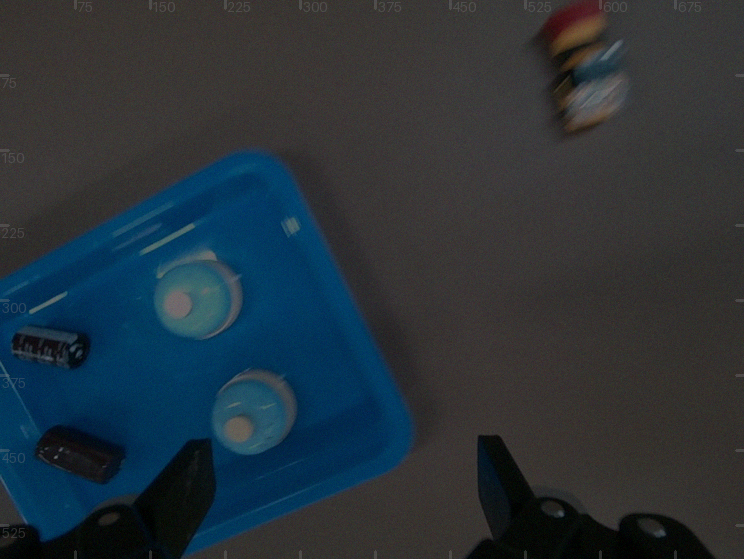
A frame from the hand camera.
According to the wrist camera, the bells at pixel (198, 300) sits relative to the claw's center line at twenty-seven millimetres up.
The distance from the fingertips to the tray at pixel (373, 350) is one hundred sixty-six millimetres.
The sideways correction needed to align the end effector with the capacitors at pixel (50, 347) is two hundred forty-four millimetres left.
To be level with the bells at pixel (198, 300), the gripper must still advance one hundred seventy millimetres.
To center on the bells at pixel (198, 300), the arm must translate left.
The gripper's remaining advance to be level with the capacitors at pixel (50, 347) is one hundred ninety millimetres.
